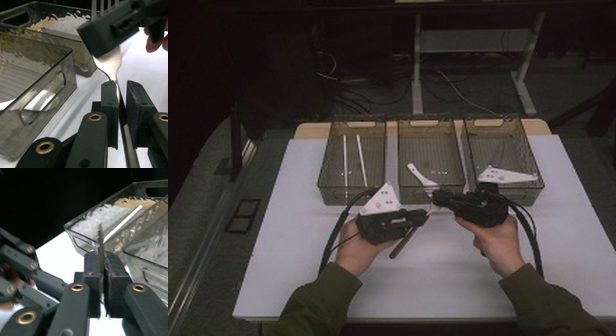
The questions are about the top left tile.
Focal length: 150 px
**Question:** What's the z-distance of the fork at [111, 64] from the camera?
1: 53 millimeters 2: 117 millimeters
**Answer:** 2

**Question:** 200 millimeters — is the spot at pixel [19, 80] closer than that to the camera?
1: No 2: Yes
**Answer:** 1

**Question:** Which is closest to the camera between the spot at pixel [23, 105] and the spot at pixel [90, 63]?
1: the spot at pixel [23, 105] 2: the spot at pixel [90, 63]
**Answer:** 1

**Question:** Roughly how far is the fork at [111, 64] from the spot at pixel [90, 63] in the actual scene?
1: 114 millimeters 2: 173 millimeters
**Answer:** 2

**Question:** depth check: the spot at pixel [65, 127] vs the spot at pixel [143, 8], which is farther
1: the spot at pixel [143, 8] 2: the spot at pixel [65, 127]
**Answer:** 2

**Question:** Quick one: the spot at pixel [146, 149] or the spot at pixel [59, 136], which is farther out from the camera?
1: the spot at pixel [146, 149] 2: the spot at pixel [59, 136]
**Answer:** 2

